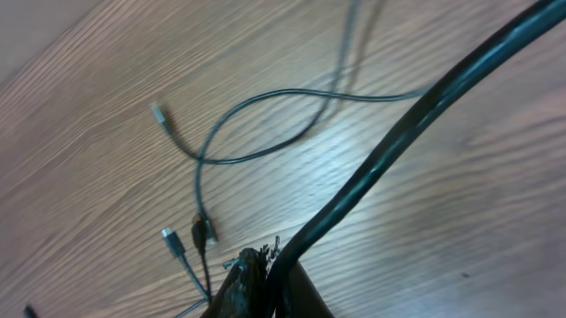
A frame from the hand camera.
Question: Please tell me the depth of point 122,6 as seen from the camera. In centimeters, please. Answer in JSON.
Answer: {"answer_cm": 39.4}

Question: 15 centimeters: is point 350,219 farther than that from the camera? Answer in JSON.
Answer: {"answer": true}

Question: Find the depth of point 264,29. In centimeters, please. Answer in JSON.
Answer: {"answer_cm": 33.5}

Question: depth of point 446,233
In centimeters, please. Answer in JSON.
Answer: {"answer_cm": 27.6}

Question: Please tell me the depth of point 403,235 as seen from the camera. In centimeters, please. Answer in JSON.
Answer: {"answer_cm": 28.6}

